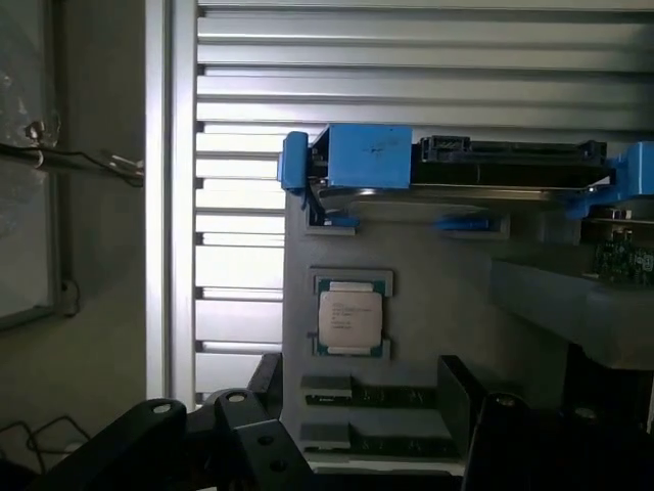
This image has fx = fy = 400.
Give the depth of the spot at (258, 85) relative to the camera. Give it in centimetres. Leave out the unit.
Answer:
28.3
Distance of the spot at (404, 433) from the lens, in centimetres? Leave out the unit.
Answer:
28.5
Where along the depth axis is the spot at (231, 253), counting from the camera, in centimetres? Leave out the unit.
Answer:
29.1
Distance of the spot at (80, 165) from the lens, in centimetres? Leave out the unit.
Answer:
52.8
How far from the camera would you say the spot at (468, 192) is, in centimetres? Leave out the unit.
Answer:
13.3
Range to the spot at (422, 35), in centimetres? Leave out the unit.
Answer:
27.7
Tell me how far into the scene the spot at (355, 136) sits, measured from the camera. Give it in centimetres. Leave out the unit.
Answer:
12.6
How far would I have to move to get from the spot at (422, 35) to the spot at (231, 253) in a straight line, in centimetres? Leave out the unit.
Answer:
20.3
